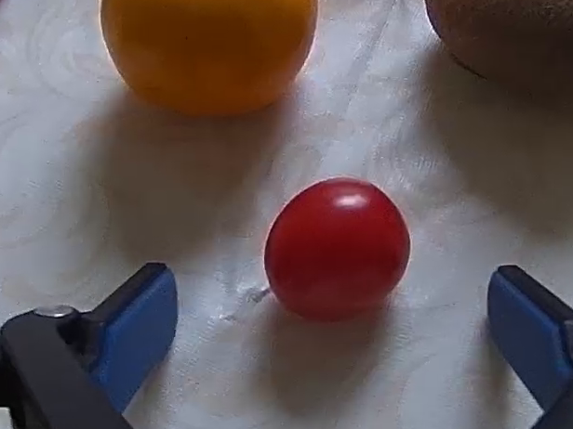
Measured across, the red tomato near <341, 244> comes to 31 millimetres.
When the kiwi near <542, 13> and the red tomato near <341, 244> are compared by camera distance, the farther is the kiwi.
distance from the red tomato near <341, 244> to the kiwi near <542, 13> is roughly 78 millimetres
